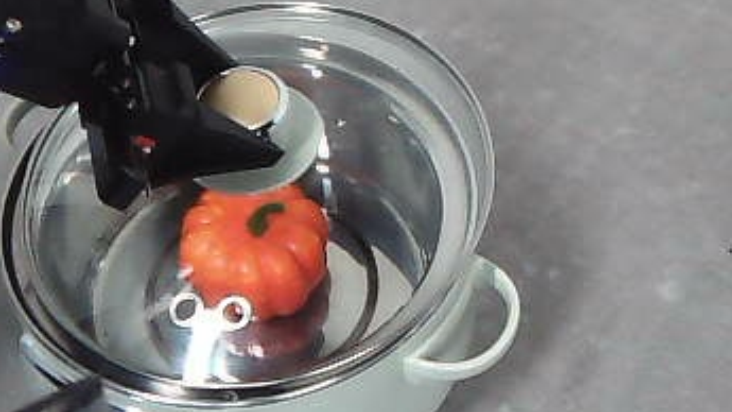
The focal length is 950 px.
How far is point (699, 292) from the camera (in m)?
0.623
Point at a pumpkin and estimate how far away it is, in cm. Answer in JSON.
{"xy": [253, 247], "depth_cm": 50.1}
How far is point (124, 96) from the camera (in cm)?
39.7
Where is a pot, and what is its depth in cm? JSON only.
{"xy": [245, 410], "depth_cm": 41.9}
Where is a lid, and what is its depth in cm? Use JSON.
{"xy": [376, 115], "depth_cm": 54.6}
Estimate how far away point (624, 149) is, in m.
0.692
